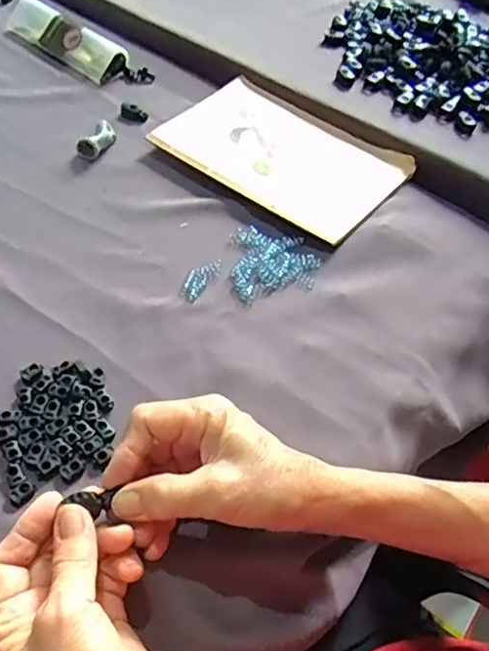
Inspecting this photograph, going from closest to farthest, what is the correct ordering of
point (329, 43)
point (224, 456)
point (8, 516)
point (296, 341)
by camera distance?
point (224, 456) → point (8, 516) → point (296, 341) → point (329, 43)

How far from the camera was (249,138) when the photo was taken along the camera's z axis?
0.56 metres

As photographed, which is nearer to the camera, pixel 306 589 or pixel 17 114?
pixel 306 589

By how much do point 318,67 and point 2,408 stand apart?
18.97 inches

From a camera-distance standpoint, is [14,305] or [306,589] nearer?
[306,589]

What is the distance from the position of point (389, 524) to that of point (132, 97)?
503 mm

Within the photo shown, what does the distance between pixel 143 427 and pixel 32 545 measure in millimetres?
79

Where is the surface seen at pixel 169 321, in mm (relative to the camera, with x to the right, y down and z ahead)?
(-55, -3, 426)

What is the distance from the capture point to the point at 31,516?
284 mm

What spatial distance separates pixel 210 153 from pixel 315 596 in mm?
384

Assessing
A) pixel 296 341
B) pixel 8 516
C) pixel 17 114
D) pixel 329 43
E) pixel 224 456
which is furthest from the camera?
pixel 329 43

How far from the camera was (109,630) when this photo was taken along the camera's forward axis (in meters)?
0.25

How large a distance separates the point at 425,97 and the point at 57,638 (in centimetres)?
56.5

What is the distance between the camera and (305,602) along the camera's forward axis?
337mm

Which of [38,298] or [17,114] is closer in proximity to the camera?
[38,298]

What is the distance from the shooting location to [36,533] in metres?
0.28

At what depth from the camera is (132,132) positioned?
581mm

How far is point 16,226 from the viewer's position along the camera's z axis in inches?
18.93

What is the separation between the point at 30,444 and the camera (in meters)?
0.35

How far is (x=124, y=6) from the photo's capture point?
0.70m

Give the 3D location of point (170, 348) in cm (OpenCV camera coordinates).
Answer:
(-5.3, 1.7, 41.4)

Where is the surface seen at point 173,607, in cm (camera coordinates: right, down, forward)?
(-3.8, 14.9, 30.2)

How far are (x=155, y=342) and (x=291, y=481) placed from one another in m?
0.17
